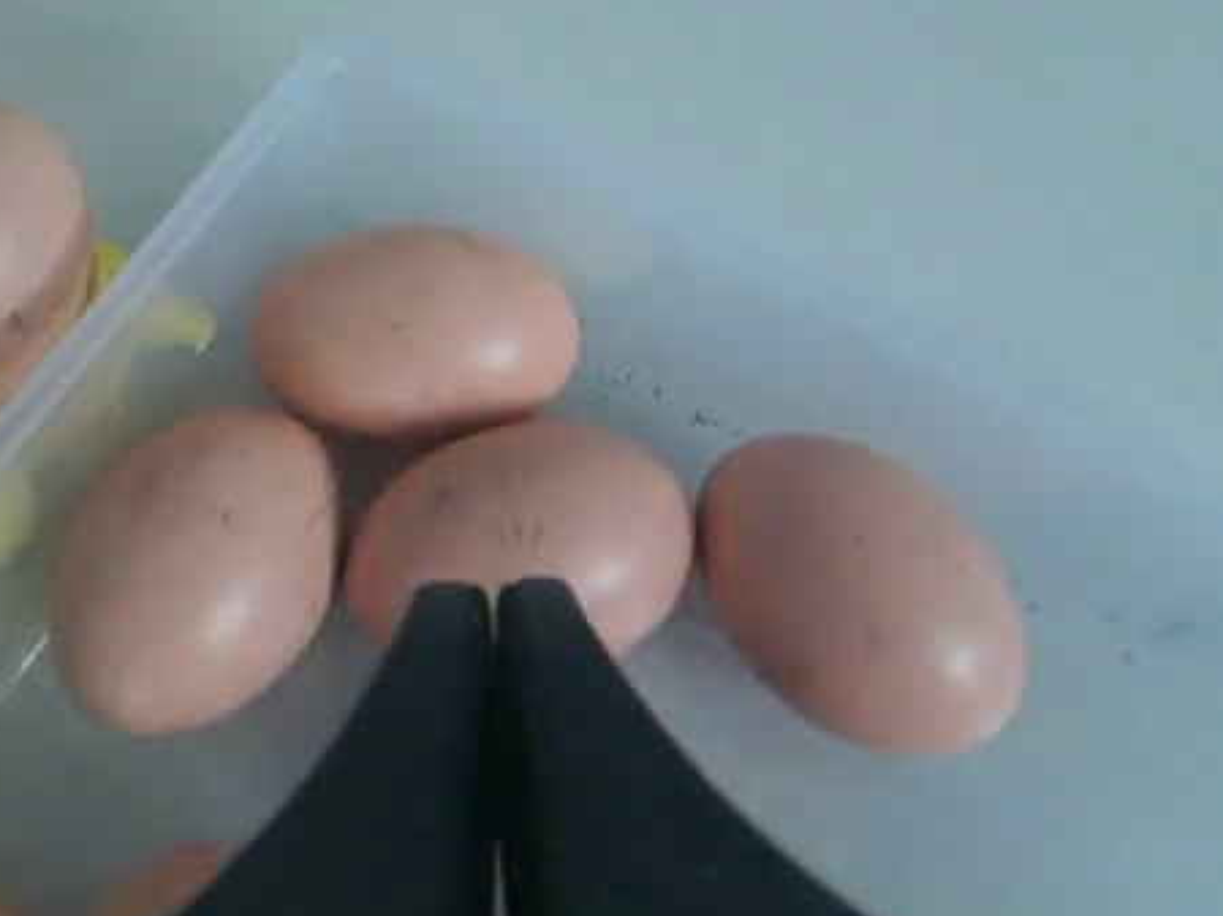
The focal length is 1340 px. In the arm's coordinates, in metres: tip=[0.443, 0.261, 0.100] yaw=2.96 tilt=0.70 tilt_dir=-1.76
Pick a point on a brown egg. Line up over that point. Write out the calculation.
Brown egg: at (854, 591)
Where the gripper would land: (457, 734)
Gap right in the image ≈ 0.058 m
Gap up in the image ≈ 0.021 m
Image right, in the arm's axes = (cos(yaw), sin(yaw)) = (cos(2.96), sin(2.96)) = (-0.984, 0.181)
Image up, in the arm's axes = (-sin(yaw), cos(yaw)) = (-0.181, -0.984)
Move = gap right * image right + gap up * image up = 0.058 * (-0.984, 0.181) + 0.021 * (-0.181, -0.984) = (-0.061, -0.010) m
Goal = tip + move = (0.443, 0.261) + (-0.061, -0.010) = (0.382, 0.251) m
Length of the move = sqrt((-0.061)^2 + (-0.010)^2) = 0.062 m
Lined up before the move (within 0.02 m)? 0.062 >= 0.02, so no
